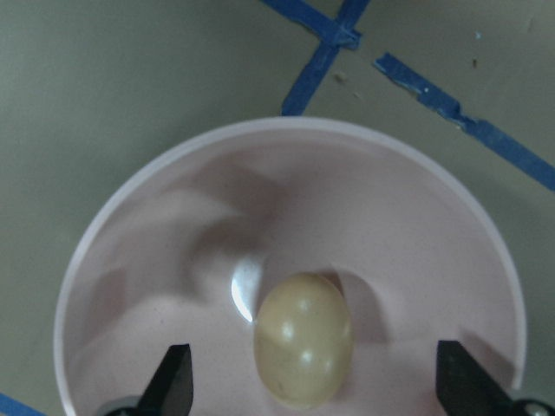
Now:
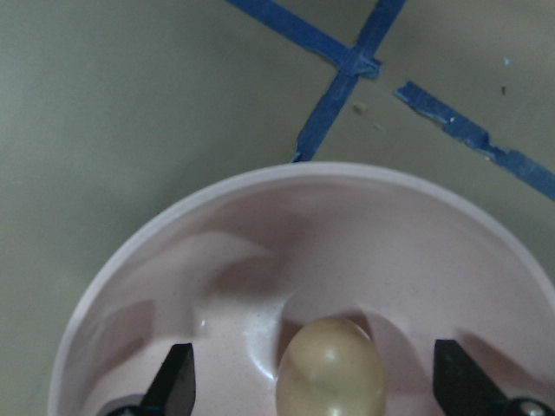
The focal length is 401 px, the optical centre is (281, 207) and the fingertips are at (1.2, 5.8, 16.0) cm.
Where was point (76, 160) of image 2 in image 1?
[75, 122]
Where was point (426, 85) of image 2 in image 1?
[402, 57]
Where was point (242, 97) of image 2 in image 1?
[231, 64]
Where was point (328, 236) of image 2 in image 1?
[308, 195]
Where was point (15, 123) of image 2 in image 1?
[16, 85]
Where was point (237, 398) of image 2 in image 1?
[224, 344]
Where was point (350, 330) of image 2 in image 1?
[323, 287]
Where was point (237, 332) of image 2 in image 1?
[223, 285]
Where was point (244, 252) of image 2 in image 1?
[227, 212]
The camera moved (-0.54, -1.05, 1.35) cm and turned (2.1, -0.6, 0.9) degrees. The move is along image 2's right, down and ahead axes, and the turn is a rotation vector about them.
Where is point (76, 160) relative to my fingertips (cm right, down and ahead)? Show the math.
In image 1: (75, 122)
Lens distortion: small
Corrected for the turn = (75, 122) rotated by (-2.1, 0.6, -0.9) degrees = (80, 141)
Shift in y = 141 - 160 = -19 px
Pixels from centre = 141 - 207 = -66 px
Depth = (focal length · move down - pixels from centre · move ahead) / shift = (401 · (-1.05) - (-66) · 1.35) / (-19) = (-421.05 - (-89.1)) / (-19) = -331.95 / (-19) = 17.5 cm
Right of the camera = (x - centre x) · depth / focal length = (76 - 281) · 17.5 / 401 = -8.9 cm
Down from the camera = (y - centre y) · depth / focal length = (160 - 207) · 17.5 / 401 = -2.1 cm
From the fingertips = (right, down, depth) - fingertips = (-8.9, -2.1, 17.5) - (1.2, 5.8, 16.0) = (-10.1, -7.9, 1.5) cm
Between the fingers? no
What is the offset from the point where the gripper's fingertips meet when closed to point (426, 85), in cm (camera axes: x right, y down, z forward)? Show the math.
In image 1: (402, 57)
Lens distortion: small
Corrected for the turn = (402, 57) rotated by (-2.1, 0.6, -0.9) degrees = (403, 71)
Shift in x = 403 - 426 = -23 px
Pixels from centre = 403 - 281 = 122 px
Depth = (focal length · move right - pixels from centre · move ahead) / shift = (401 · (-0.54) - 122 · 1.35) / (-23) = (-216.54 - 164.7) / (-23) = -381.24 / (-23) = 16.6 cm
Right of the camera = (x - centre x) · depth / focal length = (426 - 281) · 16.6 / 401 = 6.0 cm
Down from the camera = (y - centre y) · depth / focal length = (85 - 207) · 16.6 / 401 = -5.1 cm
From the fingertips = (right, down, depth) - fingertips = (6.0, -5.1, 16.6) - (1.2, 5.8, 16.0) = (4.8, -10.9, 0.6) cm
Between the fingers? no
